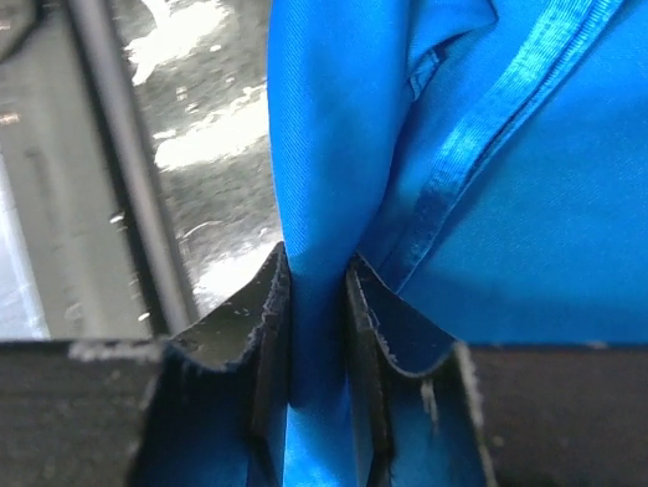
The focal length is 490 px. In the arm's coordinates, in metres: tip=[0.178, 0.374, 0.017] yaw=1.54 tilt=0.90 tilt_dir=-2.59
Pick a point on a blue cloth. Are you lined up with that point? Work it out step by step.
Blue cloth: pixel (492, 63)
Where the gripper would land if lowered straight down: (337, 250)
Error right in the image ≈ 0.050 m
Error up in the image ≈ 0.055 m
Image right, in the arm's axes = (cos(yaw), sin(yaw)) = (cos(1.54), sin(1.54)) = (0.031, 1.000)
Image up, in the arm's axes = (-sin(yaw), cos(yaw)) = (-1.000, 0.031)
Move = error right × image right + error up × image up = 0.050 × (0.031, 1.000) + 0.055 × (-1.000, 0.031) = (-0.053, 0.052) m
New position = tip + move = (0.178, 0.374) + (-0.053, 0.052) = (0.125, 0.426) m
Length of the move = √((-0.053)² + 0.052²) = 0.074 m
Lined up (within 0.02 m)? 0.074 ≥ 0.02, so no
